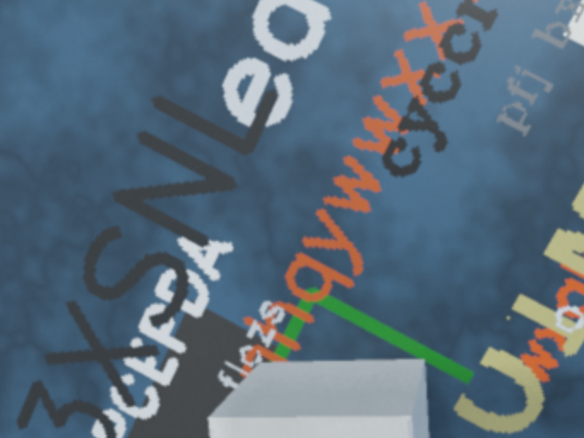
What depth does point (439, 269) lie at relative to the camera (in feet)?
0.560

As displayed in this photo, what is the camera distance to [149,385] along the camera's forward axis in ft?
0.621

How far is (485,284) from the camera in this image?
0.554ft

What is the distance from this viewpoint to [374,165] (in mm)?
172

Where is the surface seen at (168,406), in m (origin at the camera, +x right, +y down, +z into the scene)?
(-0.030, 0.045, 0.189)

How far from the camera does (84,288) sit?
190 mm

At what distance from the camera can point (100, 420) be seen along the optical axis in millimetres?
193

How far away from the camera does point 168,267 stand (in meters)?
0.185

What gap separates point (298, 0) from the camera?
17.2cm

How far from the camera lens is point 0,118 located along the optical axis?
0.623 feet
